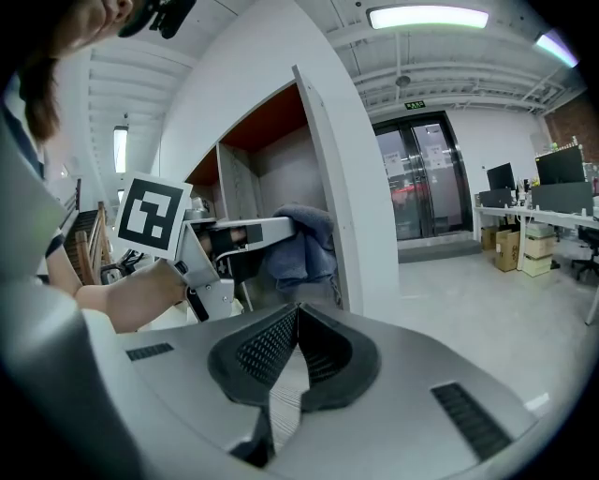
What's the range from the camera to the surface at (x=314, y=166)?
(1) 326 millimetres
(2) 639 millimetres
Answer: 1
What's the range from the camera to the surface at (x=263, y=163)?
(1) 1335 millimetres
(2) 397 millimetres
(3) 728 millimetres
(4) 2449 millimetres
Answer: 2
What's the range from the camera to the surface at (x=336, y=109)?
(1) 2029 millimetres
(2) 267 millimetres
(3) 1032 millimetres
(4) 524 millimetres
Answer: 2
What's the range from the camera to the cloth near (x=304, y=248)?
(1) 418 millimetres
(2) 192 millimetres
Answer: 2
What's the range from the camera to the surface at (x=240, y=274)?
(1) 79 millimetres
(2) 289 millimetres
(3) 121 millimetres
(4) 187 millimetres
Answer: 4
